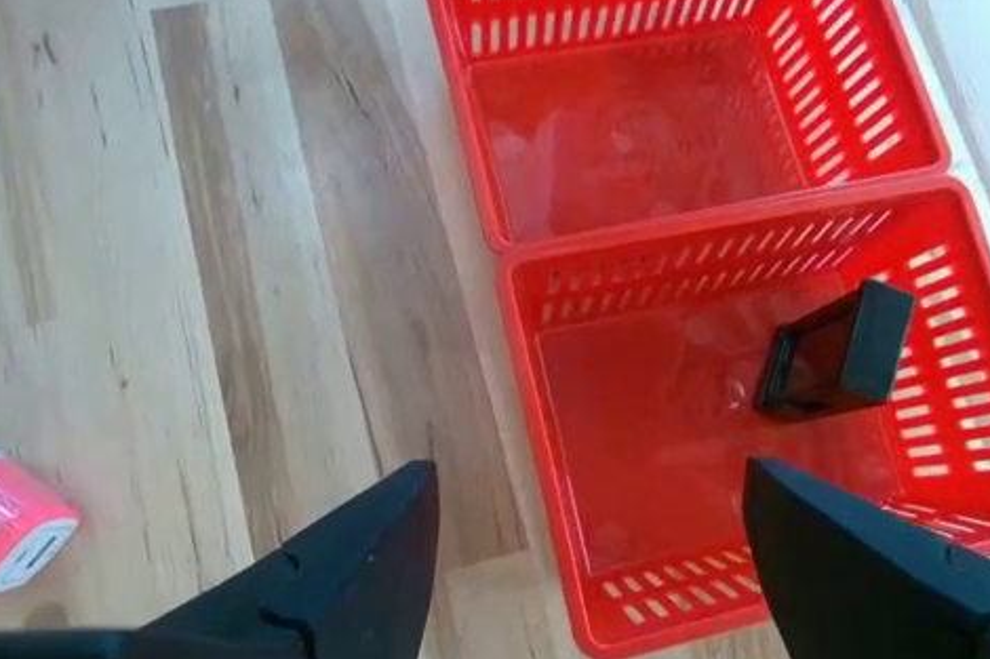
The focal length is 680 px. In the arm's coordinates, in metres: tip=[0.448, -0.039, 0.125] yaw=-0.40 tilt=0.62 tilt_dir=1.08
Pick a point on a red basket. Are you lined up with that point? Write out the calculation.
Red basket: pixel (645, 312)
Where the gripper would land if it went straight down: (560, 506)
Error right in the image ≈ 0.037 m
Error up in the image ≈ 0.073 m
Image right, in the arm's axes = (cos(yaw), sin(yaw)) = (cos(-0.40), sin(-0.40)) = (0.921, -0.389)
Image up, in the arm's axes = (-sin(yaw), cos(yaw)) = (0.389, 0.921)
Move = error right * image right + error up * image up = 0.037 * (0.921, -0.389) + 0.073 * (0.389, 0.921) = (0.062, 0.053) m
New position = tip + move = (0.448, -0.039) + (0.062, 0.053) = (0.510, 0.014) m
Length of the move = sqrt(0.062^2 + 0.053^2) = 0.082 m
Lined up (within 0.02 m)? 0.082 >= 0.02, so no
